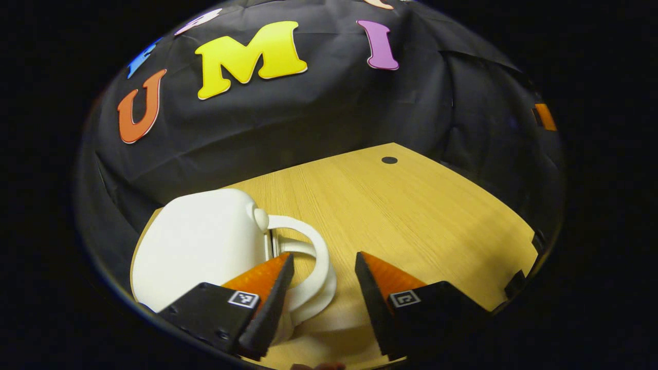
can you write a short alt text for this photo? wide-angle view of a robot gripper reaching toward the handle of a white object, with bright letters on a black backdrop behind.
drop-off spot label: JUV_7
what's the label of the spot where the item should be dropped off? the drop-off spot is labeled JUV_7.
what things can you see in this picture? there's a white object with a looped handle, a table, colorful letters on a dark cloth, and a gripper's two fingers.
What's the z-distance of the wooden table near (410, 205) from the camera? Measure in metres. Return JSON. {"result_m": 0.306}
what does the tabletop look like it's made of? it looks like light-colored wood or a wood-look laminate.
